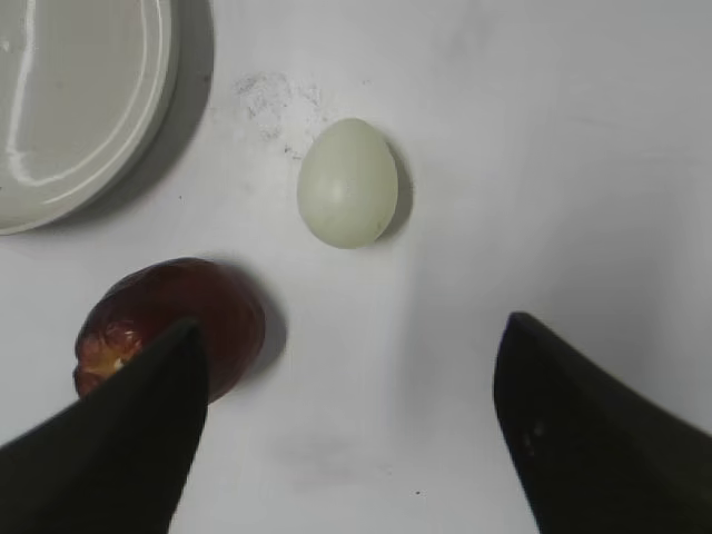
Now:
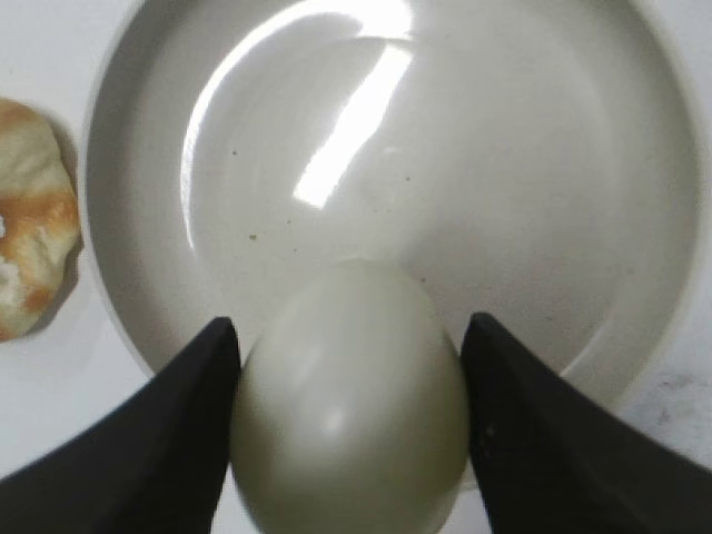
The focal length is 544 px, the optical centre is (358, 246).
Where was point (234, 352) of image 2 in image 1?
on the gripper
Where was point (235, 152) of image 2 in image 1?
out of view
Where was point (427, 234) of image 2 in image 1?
[60, 52]
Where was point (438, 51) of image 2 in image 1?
out of view
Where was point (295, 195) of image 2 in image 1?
out of view
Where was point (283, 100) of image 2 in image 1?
out of view
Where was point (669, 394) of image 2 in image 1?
[249, 94]
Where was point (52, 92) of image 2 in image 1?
out of view
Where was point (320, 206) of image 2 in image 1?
out of view
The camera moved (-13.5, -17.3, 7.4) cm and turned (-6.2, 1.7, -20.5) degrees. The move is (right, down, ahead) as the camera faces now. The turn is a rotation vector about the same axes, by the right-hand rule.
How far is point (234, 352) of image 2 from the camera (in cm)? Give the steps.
In image 1: it moves with the camera, so can't triangulate
Depth by eye: about 11.1 cm
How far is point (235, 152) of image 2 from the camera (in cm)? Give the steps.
In image 1: out of view, so can't triangulate
Depth by eye: about 19.7 cm
